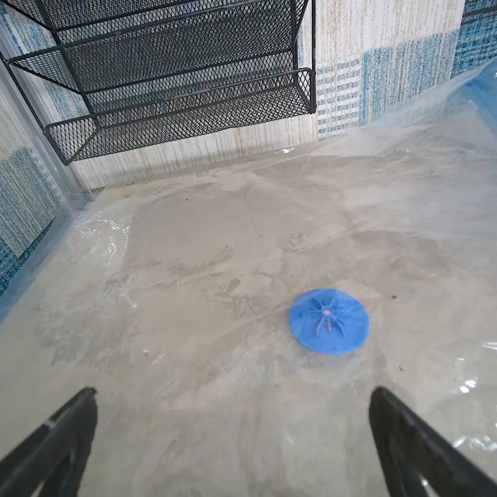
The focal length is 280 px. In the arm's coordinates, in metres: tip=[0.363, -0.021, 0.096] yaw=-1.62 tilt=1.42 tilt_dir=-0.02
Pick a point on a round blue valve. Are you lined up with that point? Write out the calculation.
Round blue valve: at (329, 321)
Where the gripper would land if it went straight down: (265, 479)
Error right in the image: about 0.051 m
Error up in the image: about 0.076 m
Image right, in the arm's axes = (cos(yaw), sin(yaw)) = (cos(-1.62), sin(-1.62)) = (-0.049, -0.999)
Image up, in the arm's axes = (-sin(yaw), cos(yaw)) = (0.999, -0.049)
Move = error right * image right + error up * image up = 0.051 * (-0.049, -0.999) + 0.076 * (0.999, -0.049) = (0.073, -0.055) m
New position = tip + move = (0.363, -0.021) + (0.073, -0.055) = (0.436, -0.076) m
Distance to move = sqrt(0.073^2 + (-0.055)^2) = 0.091 m
Lined up (within 0.02 m)? 0.091 >= 0.02, so no
